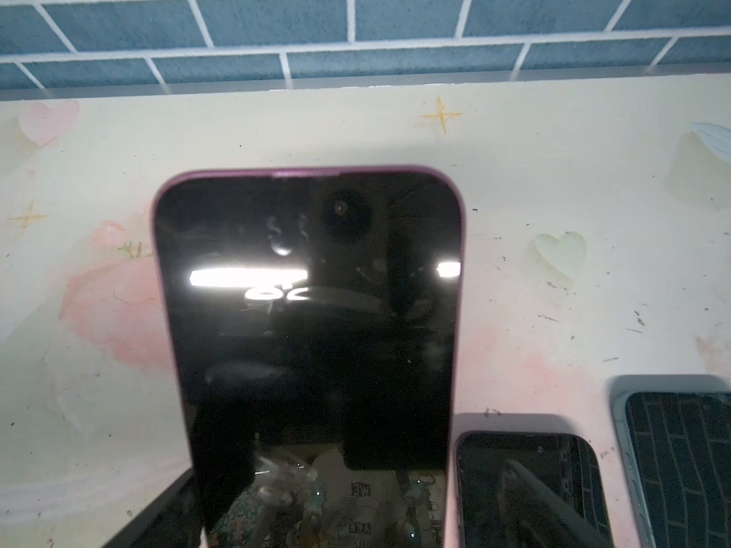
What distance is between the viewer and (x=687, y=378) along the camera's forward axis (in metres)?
0.185

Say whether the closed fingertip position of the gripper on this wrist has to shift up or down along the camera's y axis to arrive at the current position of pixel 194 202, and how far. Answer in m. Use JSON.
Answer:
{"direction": "up", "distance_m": 0.072}

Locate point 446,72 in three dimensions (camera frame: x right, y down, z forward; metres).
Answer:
(0.074, -0.174, 0.307)

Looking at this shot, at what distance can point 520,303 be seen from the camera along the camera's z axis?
20.2 cm

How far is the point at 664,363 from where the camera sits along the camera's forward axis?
0.617ft

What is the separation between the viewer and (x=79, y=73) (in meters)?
0.298

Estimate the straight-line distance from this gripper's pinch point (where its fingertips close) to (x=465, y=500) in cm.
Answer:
10.0

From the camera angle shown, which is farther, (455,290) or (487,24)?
(487,24)

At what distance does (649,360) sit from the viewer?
0.189 metres

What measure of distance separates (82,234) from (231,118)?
14.2 cm

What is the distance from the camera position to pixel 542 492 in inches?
2.89

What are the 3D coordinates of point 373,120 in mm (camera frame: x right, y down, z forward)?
(5, -116, 264)

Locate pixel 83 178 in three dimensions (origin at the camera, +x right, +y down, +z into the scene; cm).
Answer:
(-22.7, -7.1, 24.3)

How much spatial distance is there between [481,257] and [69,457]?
280 millimetres

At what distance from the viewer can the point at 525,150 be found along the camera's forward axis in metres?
0.252

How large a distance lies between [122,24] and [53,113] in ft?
0.311

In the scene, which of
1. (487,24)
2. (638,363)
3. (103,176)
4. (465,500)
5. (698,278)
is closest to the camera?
(465,500)

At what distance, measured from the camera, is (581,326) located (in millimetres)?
197

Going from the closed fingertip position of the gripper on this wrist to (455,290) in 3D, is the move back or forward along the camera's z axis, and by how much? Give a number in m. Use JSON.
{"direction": "back", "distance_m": 0.024}

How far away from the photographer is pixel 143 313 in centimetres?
19.8

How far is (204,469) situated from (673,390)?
9.64 inches

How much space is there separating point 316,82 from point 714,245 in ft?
1.075

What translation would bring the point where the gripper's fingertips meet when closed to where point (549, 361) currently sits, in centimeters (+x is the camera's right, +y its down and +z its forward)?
(11.6, -0.8, 9.8)

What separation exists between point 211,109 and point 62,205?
0.446 ft

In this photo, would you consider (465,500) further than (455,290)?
Yes

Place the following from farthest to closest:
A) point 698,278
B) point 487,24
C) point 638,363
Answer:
point 487,24
point 698,278
point 638,363
